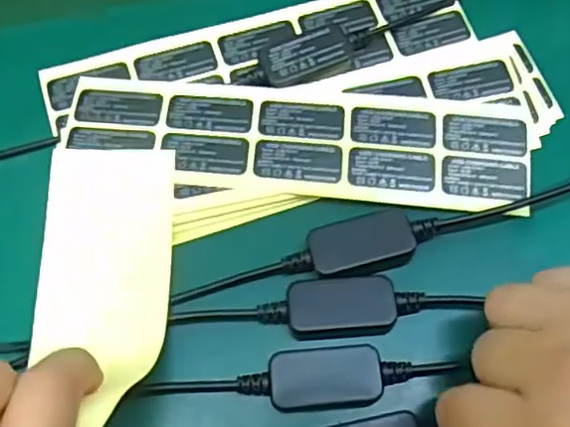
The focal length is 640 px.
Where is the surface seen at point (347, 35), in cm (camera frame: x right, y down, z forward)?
(2.9, -8.3, 29.7)

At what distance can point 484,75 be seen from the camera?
0.950 feet

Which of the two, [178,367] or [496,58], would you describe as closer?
[178,367]

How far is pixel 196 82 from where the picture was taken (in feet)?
0.961

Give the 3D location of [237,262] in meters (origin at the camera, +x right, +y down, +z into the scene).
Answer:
(-0.020, 0.020, 0.263)

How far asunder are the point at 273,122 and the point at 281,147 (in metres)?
0.013

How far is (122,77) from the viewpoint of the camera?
0.298m

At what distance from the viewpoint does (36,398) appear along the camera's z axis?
0.587 ft

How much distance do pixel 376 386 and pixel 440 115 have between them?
0.123 metres

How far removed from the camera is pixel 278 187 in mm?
272

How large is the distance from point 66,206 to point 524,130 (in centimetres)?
20.0

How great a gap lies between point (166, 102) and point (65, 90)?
5.0 cm

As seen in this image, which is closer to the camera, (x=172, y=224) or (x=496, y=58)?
(x=172, y=224)

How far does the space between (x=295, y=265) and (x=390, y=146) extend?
69 millimetres

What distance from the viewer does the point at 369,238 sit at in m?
0.258

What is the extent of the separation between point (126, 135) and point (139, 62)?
4.5 centimetres

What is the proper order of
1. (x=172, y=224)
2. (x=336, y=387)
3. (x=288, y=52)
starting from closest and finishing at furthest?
(x=336, y=387) → (x=172, y=224) → (x=288, y=52)

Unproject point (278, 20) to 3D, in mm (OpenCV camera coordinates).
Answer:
(-3, -94, 311)

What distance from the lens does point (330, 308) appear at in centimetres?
24.7

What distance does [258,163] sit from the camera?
0.900 ft

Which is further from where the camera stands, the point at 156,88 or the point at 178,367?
the point at 156,88

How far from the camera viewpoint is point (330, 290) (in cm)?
25.2

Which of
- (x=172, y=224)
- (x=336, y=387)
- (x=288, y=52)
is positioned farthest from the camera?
(x=288, y=52)
